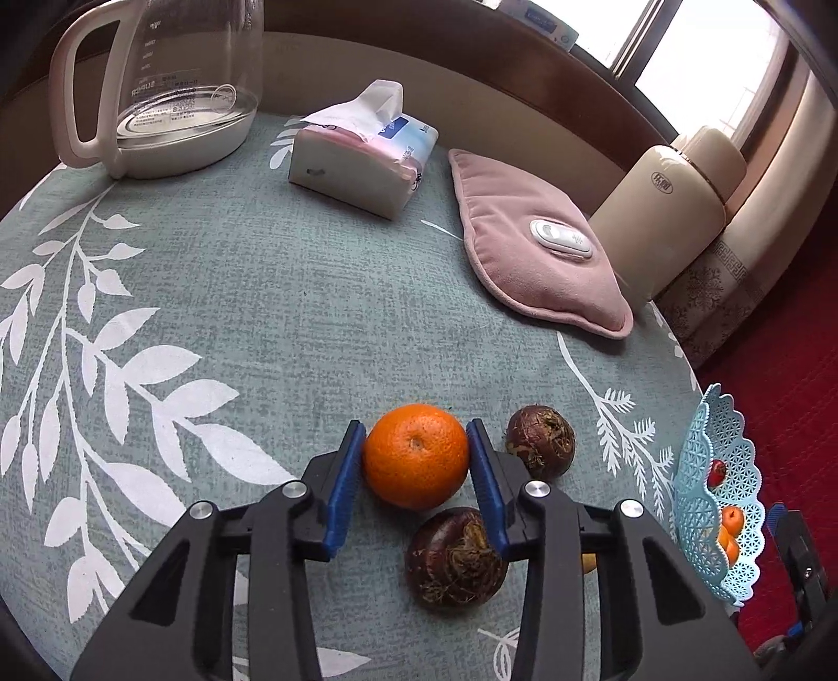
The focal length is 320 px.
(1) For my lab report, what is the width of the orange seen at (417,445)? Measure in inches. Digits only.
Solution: 1.4
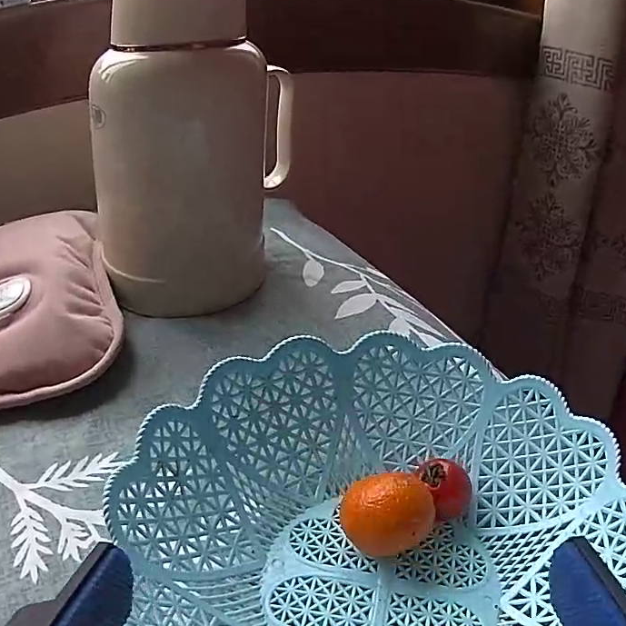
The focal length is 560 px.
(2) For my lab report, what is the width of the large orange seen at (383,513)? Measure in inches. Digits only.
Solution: 1.5
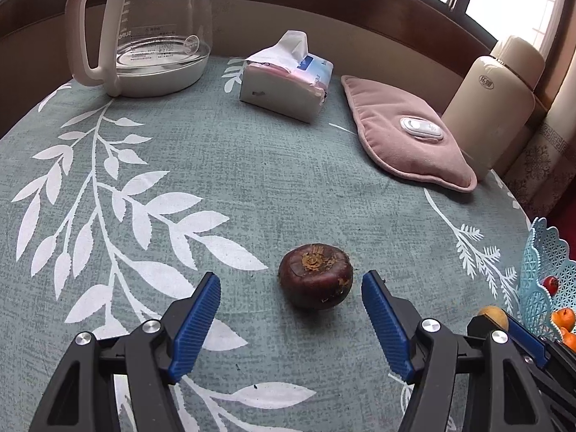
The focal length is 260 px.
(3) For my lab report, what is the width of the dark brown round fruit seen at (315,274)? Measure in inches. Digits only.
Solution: 1.6
